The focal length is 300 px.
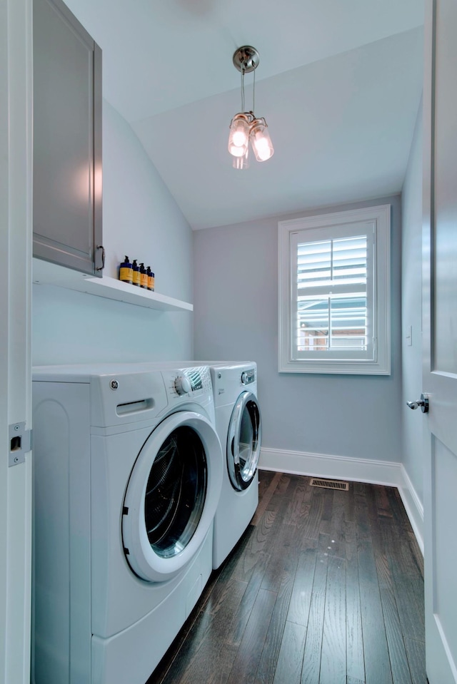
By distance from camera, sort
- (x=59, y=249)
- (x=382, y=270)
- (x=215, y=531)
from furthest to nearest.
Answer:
(x=382, y=270) > (x=215, y=531) > (x=59, y=249)

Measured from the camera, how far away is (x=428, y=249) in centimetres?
97

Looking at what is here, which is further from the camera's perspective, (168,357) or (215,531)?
(168,357)

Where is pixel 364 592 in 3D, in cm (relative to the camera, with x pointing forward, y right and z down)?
(132, 59, 109)

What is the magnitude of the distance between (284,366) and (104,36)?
2.27 m

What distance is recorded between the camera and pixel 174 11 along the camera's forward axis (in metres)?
1.34

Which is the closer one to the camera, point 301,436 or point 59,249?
point 59,249

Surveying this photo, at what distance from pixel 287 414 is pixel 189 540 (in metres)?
1.63

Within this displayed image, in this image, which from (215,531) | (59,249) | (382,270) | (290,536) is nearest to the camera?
(59,249)

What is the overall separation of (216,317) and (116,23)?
1919 mm

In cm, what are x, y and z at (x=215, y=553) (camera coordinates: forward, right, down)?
(138, -6, 96)

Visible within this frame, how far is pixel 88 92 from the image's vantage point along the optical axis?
115 cm

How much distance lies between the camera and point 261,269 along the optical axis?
2670 millimetres

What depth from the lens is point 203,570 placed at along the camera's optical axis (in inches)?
49.3

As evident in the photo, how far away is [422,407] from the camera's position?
3.32ft

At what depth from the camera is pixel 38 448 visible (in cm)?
88

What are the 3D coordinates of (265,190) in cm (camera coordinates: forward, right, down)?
(239, 29, -119)

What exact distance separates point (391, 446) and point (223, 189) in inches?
93.7

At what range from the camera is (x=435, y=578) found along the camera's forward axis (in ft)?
3.04

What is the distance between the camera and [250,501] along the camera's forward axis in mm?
1735

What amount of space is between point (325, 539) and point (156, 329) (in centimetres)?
171

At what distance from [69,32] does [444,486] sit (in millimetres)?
1907
